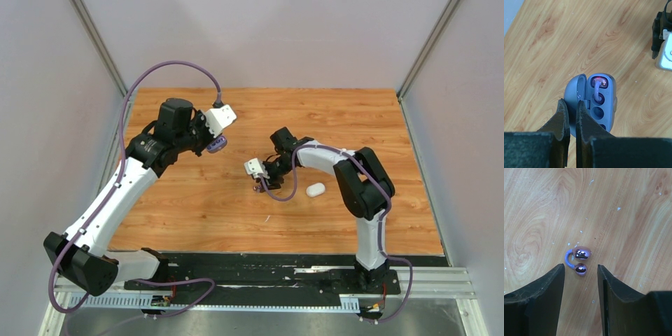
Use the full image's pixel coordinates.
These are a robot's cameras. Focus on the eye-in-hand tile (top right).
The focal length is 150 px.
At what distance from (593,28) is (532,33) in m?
0.215

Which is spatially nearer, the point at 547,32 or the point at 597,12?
the point at 597,12

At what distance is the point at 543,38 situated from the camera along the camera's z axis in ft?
1.572

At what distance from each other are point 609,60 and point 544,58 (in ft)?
0.680

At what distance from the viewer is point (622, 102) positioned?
39.2 centimetres

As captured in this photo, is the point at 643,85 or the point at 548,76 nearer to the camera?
the point at 643,85

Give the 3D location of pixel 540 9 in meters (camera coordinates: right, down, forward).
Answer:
(-0.158, -0.248, 0.489)

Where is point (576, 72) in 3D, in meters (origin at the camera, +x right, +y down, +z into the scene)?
(-0.035, -0.033, 0.437)

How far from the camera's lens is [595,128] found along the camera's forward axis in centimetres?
8.2

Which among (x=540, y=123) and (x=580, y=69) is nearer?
(x=580, y=69)

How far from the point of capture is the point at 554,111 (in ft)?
1.490

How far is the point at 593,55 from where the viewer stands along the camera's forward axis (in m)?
0.422

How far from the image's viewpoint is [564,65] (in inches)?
17.77

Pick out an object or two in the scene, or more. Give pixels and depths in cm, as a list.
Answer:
- open purple charging case [603,101]: 14.5 cm

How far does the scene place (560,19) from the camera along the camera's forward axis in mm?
463

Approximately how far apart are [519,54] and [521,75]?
78 millimetres

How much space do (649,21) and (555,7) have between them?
0.920 ft

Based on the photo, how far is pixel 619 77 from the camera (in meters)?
0.398
